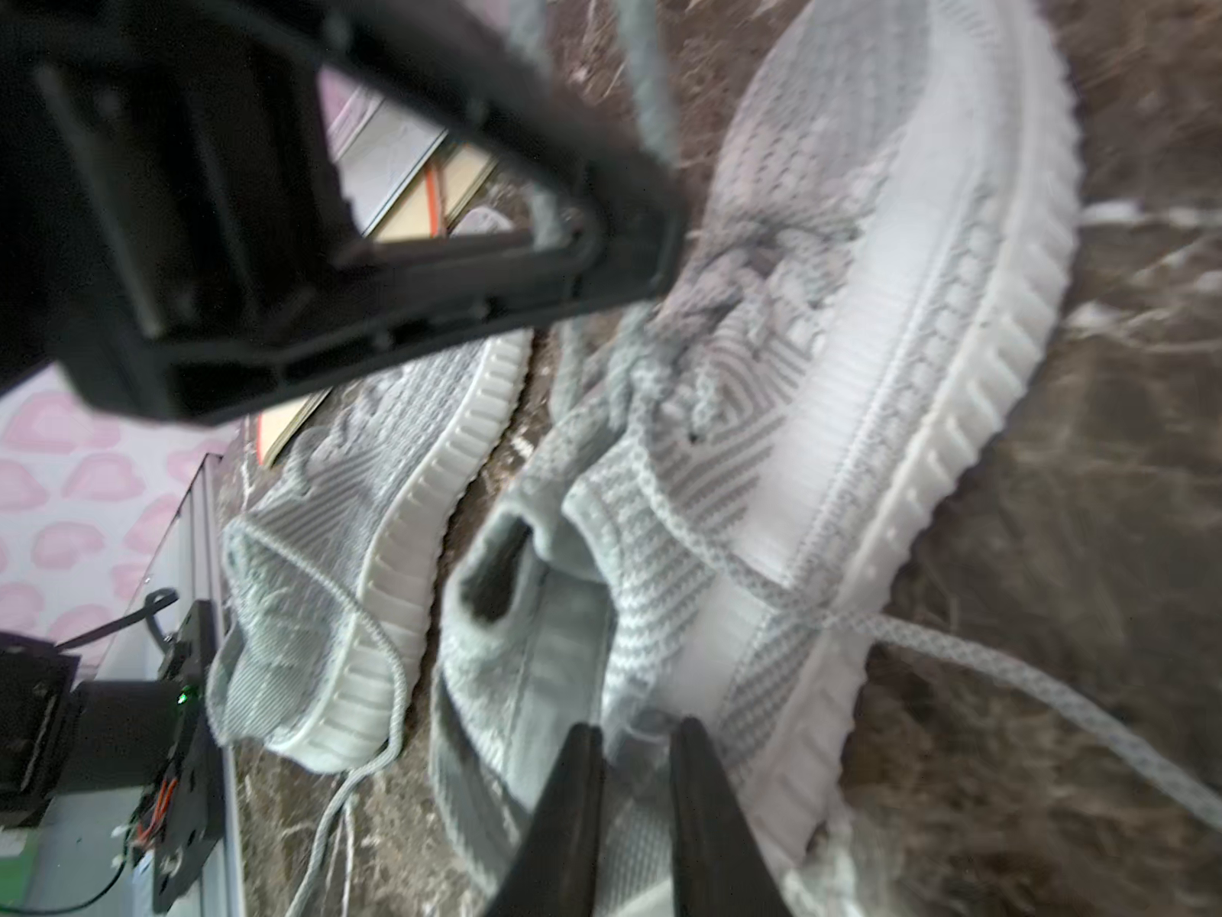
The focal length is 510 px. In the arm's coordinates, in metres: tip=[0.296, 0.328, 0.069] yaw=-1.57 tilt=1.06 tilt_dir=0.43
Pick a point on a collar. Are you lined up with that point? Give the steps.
Collar: pixel (637, 569)
Going straight down, the gripper lands at: (629, 752)
Gap right in the image ≈ 0.010 m
Gap up in the image ≈ 0.028 m
Image right, in the arm's axes = (cos(yaw), sin(yaw)) = (cos(-1.57), sin(-1.57)) = (0.001, -1.000)
Image up, in the arm's axes = (-sin(yaw), cos(yaw)) = (1.000, 0.001)
Move = gap right × image right + gap up × image up = 0.010 × (0.001, -1.000) + 0.028 × (1.000, 0.001) = (0.028, -0.010) m
New position = tip + move = (0.296, 0.328) + (0.028, -0.010) = (0.324, 0.318) m
Length of the move = √(0.028² + (-0.010)²) = 0.030 m
Lined up (within 0.02 m)? 0.030 ≥ 0.02, so no
